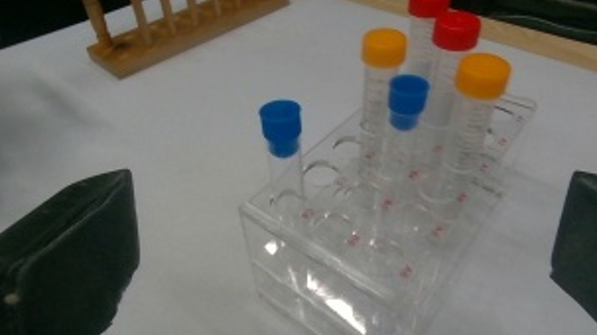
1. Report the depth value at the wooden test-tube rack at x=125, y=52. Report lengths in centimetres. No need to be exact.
It's about 44 cm away.
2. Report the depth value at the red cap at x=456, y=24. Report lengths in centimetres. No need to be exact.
It's about 19 cm away.
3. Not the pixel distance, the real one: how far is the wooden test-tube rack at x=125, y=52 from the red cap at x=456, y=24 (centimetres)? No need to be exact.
Roughly 35 cm in a straight line.
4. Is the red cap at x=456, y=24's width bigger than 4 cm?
No
